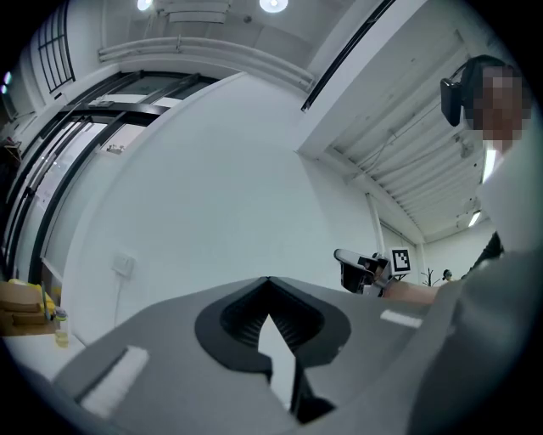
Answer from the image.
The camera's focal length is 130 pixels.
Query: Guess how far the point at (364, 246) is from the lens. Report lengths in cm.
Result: About 107.0 cm
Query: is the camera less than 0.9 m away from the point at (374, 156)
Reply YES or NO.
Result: NO
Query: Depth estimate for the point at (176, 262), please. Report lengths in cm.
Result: About 47.1 cm
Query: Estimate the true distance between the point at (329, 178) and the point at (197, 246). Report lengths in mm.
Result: About 1256 mm
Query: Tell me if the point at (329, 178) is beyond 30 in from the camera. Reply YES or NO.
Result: YES
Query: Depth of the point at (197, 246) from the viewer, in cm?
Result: About 53.5 cm
